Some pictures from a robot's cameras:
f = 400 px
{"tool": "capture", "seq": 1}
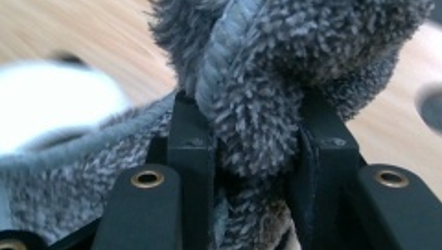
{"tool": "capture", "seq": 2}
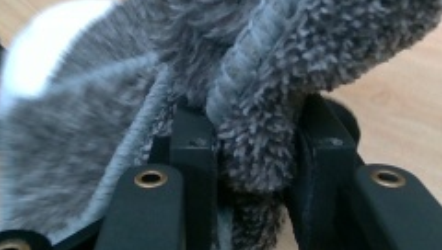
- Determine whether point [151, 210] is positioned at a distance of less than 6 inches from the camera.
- yep
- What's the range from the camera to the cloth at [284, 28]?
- approximately 2.9 inches
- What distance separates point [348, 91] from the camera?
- approximately 11.5 inches
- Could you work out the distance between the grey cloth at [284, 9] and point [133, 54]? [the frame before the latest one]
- approximately 13.1 inches
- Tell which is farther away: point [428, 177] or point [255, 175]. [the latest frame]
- point [428, 177]
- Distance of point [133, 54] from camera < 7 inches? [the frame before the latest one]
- nope
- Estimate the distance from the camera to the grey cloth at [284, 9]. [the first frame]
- approximately 2.8 inches
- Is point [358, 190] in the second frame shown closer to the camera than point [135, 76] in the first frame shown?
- yep
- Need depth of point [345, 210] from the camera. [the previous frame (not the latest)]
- approximately 3.0 inches
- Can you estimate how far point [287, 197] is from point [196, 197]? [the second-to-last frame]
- approximately 0.9 inches
